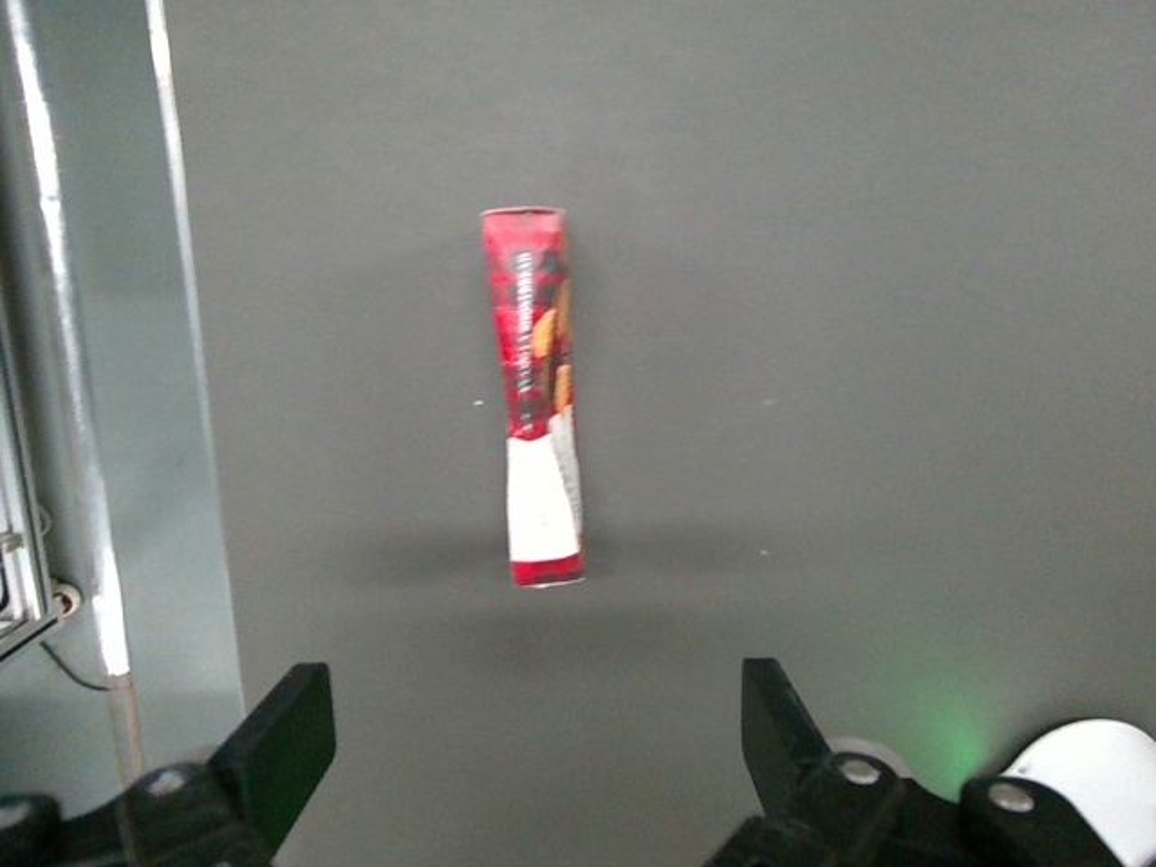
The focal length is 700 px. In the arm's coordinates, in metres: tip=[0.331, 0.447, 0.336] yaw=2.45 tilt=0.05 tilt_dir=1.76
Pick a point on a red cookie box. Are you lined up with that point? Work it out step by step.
Red cookie box: at (537, 400)
Going straight down, the gripper lands at: (543, 456)
Gap right in the picture ≈ -0.002 m
Gap up in the picture ≈ 0.032 m
Picture right, in the arm's axes = (cos(yaw), sin(yaw)) = (cos(2.45), sin(2.45)) = (-0.770, 0.638)
Picture up, in the arm's axes = (-sin(yaw), cos(yaw)) = (-0.638, -0.770)
Move = gap right · picture right + gap up · picture up = -0.002 · (-0.770, 0.638) + 0.032 · (-0.638, -0.770) = (-0.019, -0.026) m
Target = tip + move = (0.331, 0.447) + (-0.019, -0.026) = (0.312, 0.421) m
Distance to move = √((-0.019)² + (-0.026)²) = 0.032 m
Lined up (within 0.02 m)? 0.032 ≥ 0.02, so no
